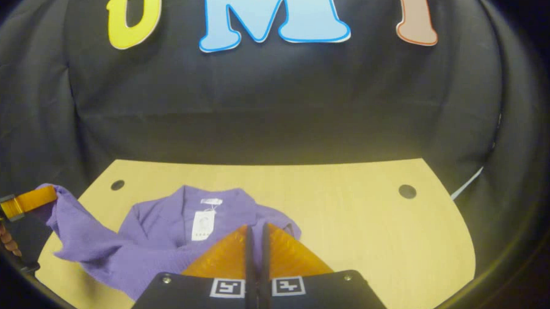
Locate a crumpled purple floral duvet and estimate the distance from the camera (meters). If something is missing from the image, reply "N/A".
N/A
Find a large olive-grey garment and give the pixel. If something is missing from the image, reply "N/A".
N/A
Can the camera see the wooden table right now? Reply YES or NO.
YES
